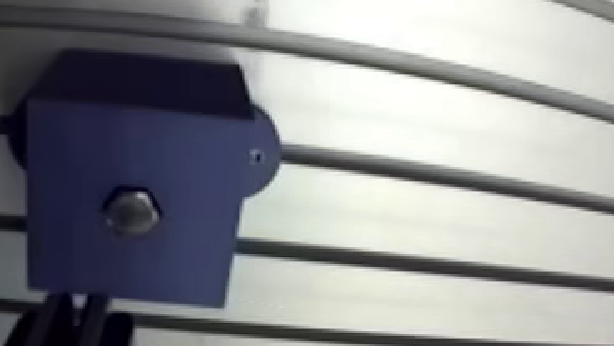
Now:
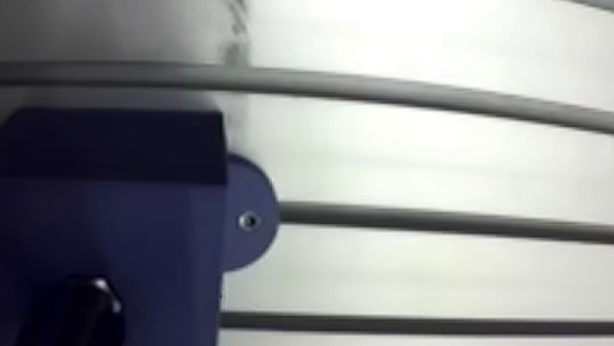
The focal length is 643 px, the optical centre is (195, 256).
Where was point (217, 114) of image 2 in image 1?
[236, 66]
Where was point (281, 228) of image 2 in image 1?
[281, 166]
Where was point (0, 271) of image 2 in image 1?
[59, 179]
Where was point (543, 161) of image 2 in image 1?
[504, 127]
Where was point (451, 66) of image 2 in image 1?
[431, 41]
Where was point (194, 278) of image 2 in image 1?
[220, 192]
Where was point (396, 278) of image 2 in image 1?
[373, 217]
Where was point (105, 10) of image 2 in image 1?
out of view
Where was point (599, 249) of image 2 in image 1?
[550, 208]
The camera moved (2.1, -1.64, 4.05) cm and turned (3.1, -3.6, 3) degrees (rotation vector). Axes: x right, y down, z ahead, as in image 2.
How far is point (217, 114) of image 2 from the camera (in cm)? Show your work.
Same point in image 1: (236, 66)
Lens distortion: too large to triangulate
Depth by eye ≈ 21.7 cm
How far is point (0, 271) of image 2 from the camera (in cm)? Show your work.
Same point in image 1: (59, 179)
Lens distortion: too large to triangulate
Depth by eye ≈ 17.4 cm
